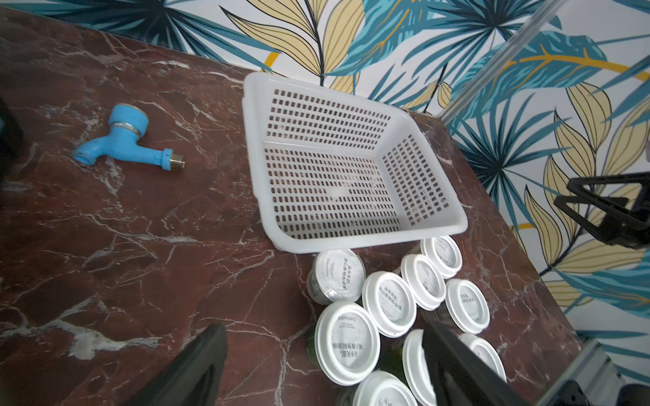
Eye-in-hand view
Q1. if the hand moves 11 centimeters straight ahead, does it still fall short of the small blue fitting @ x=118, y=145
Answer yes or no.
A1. Yes.

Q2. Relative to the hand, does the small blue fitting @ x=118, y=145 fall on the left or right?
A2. In the photo, the small blue fitting @ x=118, y=145 is found to the left of the gripper.

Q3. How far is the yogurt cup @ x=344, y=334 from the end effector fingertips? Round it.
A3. Straight-line range from the fingertips to the yogurt cup @ x=344, y=334: 0.17 meters.

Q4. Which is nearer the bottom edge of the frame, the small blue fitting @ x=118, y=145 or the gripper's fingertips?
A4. The gripper's fingertips are nearer the bottom of the frame than the small blue fitting @ x=118, y=145.

